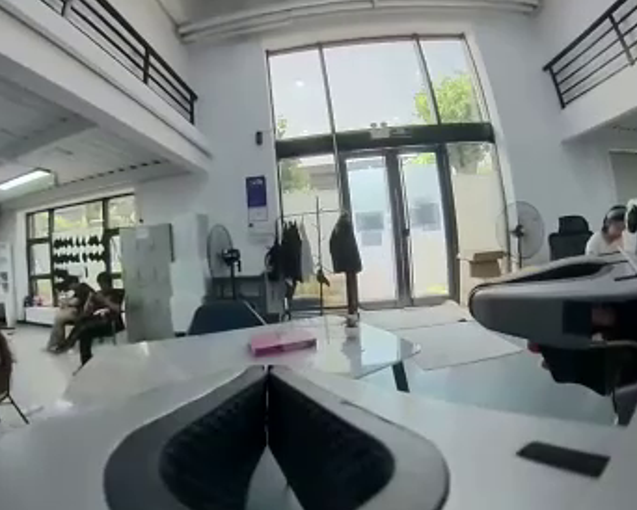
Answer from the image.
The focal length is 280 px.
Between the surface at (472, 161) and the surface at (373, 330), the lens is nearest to the surface at (373, 330).
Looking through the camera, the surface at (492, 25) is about 12.3 ft away.
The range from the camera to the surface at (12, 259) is 13.2 ft.
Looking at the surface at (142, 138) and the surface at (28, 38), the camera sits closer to the surface at (28, 38).
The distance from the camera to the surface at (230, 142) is 13.2 ft.
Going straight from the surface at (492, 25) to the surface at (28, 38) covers 20.4 ft.
